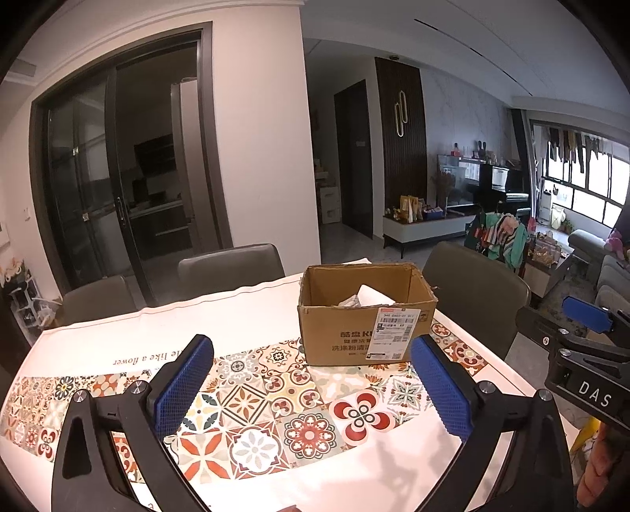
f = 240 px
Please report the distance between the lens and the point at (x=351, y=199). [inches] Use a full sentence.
The estimated depth of the point at (x=351, y=199) from the camera is 134.9 inches.
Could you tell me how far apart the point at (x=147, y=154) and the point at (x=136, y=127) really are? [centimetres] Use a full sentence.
Measured point to point, the point at (x=147, y=154) and the point at (x=136, y=127) are 49.3 centimetres apart.
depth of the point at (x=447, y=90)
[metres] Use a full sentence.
The range from the camera to the point at (x=447, y=90) is 2.208 metres.
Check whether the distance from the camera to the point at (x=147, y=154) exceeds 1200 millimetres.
Yes.
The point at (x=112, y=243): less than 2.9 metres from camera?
Yes.
